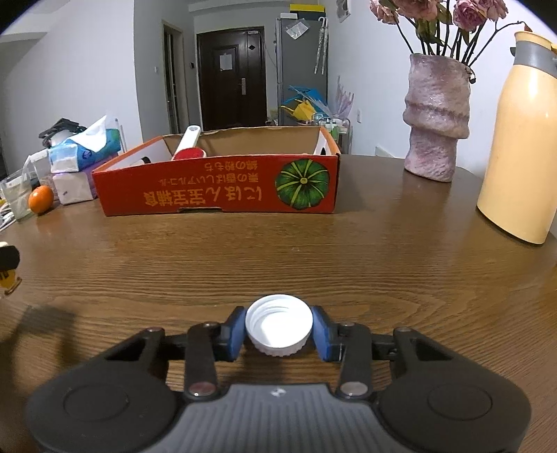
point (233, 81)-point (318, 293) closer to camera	point (318, 293)
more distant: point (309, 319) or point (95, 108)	point (95, 108)
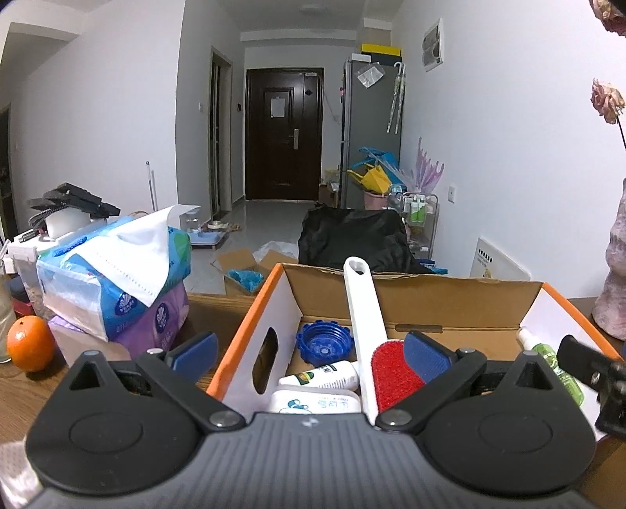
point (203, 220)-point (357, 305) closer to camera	point (357, 305)
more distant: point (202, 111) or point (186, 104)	point (202, 111)
